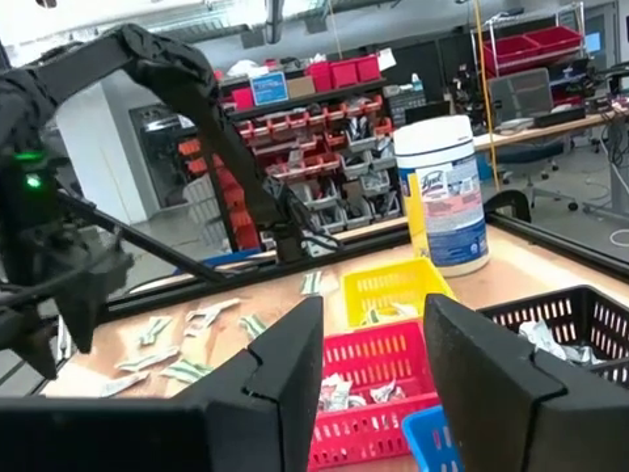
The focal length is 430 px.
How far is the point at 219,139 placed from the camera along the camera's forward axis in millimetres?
620

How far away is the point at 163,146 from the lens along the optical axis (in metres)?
4.317

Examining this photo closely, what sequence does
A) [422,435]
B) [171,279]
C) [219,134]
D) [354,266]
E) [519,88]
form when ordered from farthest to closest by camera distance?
[519,88], [171,279], [354,266], [219,134], [422,435]

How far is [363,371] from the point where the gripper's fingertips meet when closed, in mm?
308

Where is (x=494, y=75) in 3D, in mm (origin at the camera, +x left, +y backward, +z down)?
(-1511, -3508, -1347)

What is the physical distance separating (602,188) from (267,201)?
342.4 cm

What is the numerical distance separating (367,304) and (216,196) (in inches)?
90.62

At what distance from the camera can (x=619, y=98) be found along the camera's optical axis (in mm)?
2460

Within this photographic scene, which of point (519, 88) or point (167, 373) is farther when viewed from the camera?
point (519, 88)

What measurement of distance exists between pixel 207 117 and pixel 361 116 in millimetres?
1769

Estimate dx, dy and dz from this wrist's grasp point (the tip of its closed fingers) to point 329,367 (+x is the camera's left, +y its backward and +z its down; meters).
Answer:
(0.000, -0.289, 0.104)

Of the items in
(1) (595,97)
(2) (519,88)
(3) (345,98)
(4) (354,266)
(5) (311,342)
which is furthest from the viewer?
(2) (519,88)

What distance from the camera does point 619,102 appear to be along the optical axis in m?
2.370

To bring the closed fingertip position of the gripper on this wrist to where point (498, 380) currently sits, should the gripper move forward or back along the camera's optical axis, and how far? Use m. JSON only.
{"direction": "back", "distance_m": 0.042}

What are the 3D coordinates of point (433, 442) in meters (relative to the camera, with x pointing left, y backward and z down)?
(-0.075, -0.263, 0.130)

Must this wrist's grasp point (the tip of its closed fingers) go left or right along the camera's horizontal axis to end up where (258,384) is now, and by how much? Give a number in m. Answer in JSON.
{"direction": "left", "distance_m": 0.023}

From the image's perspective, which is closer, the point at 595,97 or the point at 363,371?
the point at 363,371

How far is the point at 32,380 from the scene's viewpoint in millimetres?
602

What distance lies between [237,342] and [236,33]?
433.3 cm

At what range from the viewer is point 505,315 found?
37.7 centimetres

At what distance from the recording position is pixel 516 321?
0.377m

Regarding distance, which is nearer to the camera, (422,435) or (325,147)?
(422,435)

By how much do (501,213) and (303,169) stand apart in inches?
63.92

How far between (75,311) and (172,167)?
4.168m

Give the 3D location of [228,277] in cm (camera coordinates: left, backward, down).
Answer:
(15.0, -75.1, 7.2)

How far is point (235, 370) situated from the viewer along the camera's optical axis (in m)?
0.067

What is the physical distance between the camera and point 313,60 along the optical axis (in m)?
2.208
